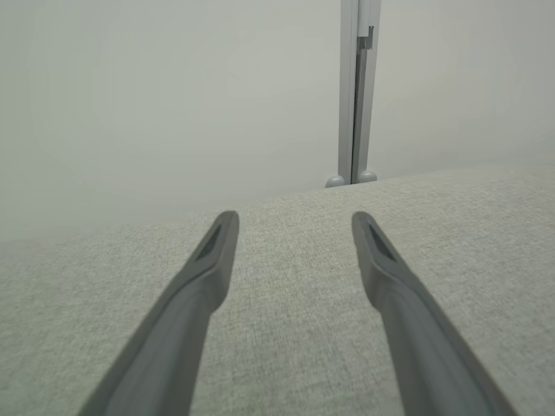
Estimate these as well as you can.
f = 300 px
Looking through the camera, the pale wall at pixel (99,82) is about 46.1 centimeters away.
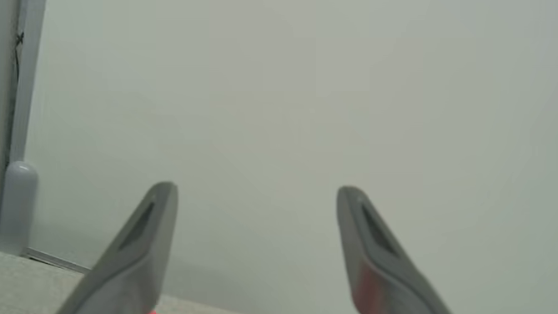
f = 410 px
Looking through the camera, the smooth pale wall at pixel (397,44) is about 47.3 centimeters away.
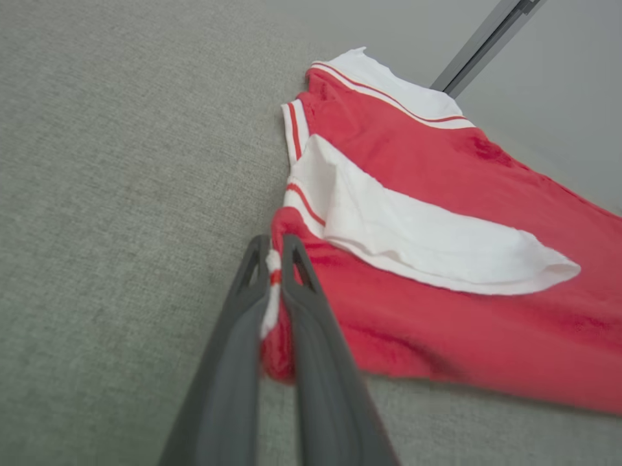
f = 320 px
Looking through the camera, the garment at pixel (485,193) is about 25.5 centimeters away.
